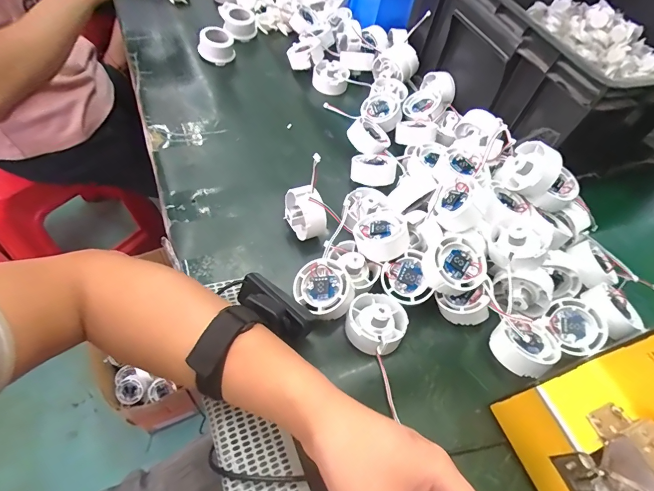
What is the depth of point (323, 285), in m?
0.341
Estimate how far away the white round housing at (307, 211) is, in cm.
39.3
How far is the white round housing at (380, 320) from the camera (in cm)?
34.5
